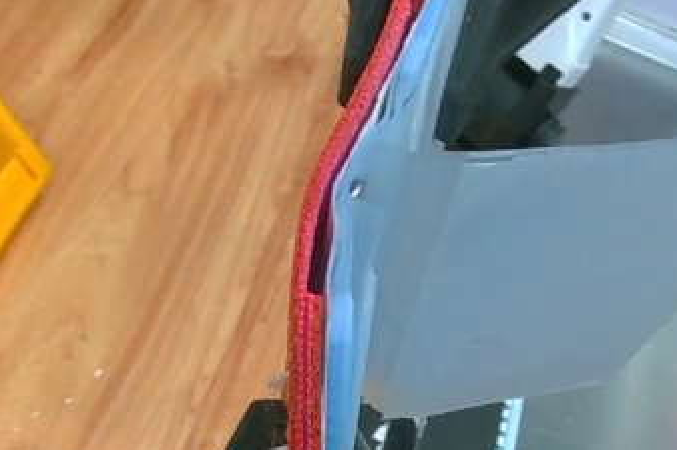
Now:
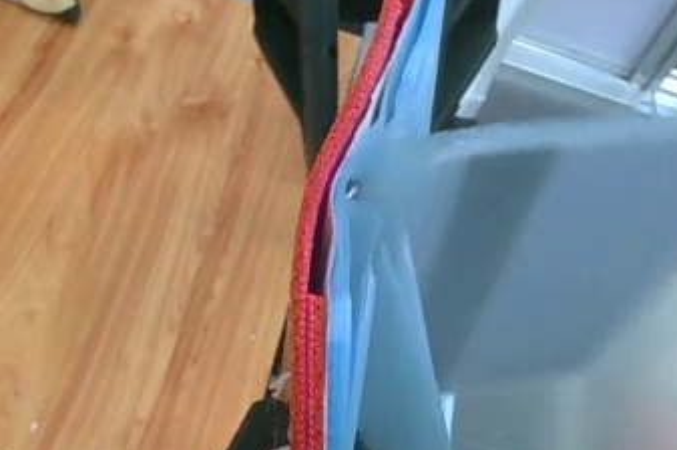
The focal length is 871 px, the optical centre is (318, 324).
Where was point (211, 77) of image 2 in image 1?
[298, 30]
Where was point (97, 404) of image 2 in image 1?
[163, 355]
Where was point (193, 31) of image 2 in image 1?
out of view
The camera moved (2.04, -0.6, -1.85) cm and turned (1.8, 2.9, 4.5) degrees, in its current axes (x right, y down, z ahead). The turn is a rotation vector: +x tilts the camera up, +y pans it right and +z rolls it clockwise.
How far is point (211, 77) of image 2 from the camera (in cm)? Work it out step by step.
In image 1: (298, 30)
Lens distortion: small
With the camera's turn undone = (298, 30) rotated by (-1.8, -2.9, -4.5) degrees = (232, 63)
Parallax in x = 232 - 211 = 21 px
Pixels from centre = 232 - 318 = -86 px
Depth = (focal length * move right - pixels from centre * move ahead) / parallax = (871 * 2.04 - (-86) * (-1.85)) / 21 = (1776.84 - 159.1) / 21 = 1617.74 / 21 = 77.0 cm
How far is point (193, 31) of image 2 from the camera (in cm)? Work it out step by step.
In image 1: out of view, so can't triangulate
Estimated depth ~ 79.0 cm
